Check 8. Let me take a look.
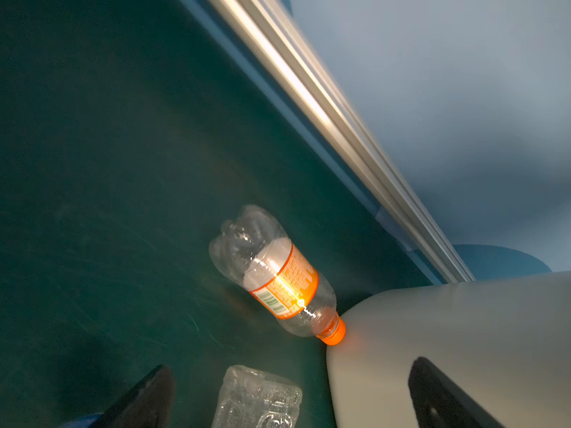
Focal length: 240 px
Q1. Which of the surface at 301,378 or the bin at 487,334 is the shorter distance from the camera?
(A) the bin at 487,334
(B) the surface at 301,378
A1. A

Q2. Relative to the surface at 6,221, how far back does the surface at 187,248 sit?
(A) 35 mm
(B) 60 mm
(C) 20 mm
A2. B

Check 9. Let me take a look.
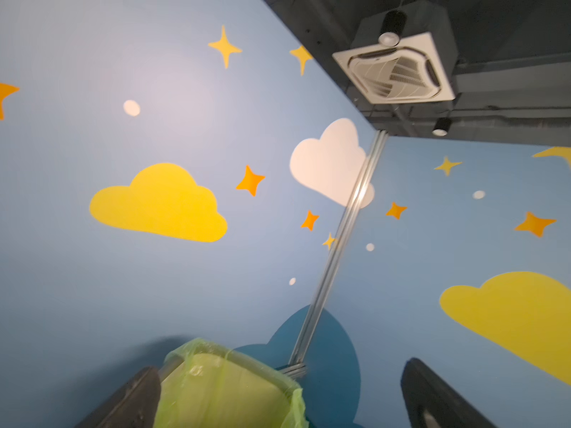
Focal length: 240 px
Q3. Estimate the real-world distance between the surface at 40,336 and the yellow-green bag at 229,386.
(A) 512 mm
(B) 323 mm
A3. B

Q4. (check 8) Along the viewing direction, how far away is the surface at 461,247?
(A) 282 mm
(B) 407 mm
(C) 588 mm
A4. B

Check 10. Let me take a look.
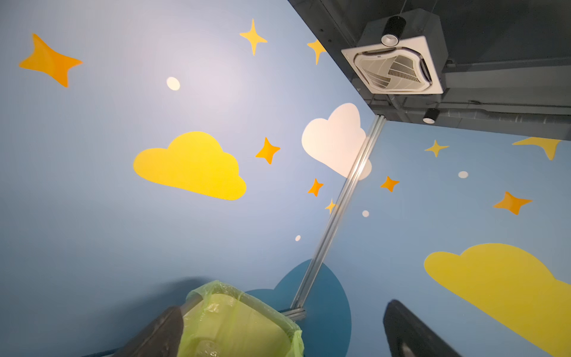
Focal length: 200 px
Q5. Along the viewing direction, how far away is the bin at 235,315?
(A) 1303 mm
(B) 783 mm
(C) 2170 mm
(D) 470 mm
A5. D

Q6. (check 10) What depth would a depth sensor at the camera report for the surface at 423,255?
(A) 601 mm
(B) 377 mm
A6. A

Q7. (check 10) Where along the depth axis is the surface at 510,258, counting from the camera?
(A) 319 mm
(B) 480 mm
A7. B

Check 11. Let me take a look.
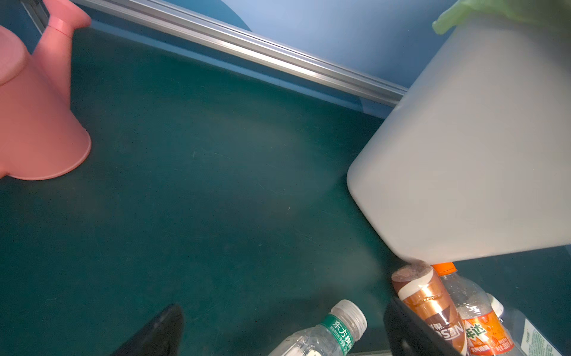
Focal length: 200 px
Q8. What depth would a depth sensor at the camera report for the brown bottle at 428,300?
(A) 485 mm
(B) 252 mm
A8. B

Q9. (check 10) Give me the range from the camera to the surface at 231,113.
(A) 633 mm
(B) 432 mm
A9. B

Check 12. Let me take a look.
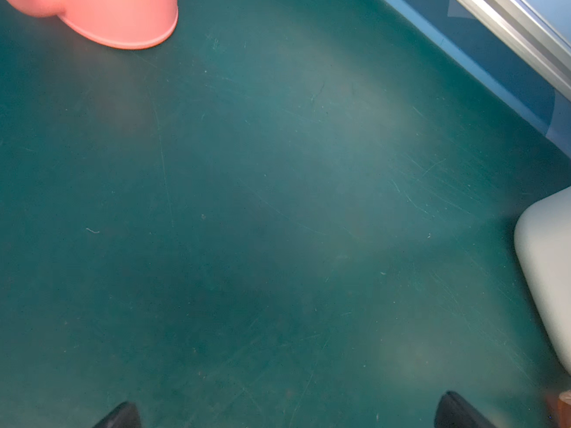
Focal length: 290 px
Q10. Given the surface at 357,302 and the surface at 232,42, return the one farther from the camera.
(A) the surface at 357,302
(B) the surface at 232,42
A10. B

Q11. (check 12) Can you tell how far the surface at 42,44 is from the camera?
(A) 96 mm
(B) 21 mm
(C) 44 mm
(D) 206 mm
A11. D

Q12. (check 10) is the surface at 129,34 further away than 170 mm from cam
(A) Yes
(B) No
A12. A

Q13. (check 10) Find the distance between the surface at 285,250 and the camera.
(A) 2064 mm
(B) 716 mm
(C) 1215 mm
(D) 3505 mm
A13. B

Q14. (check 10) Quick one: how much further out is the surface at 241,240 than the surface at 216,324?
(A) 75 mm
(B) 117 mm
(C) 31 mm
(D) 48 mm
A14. B

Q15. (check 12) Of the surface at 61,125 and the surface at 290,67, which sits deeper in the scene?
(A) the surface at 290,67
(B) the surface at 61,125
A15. A

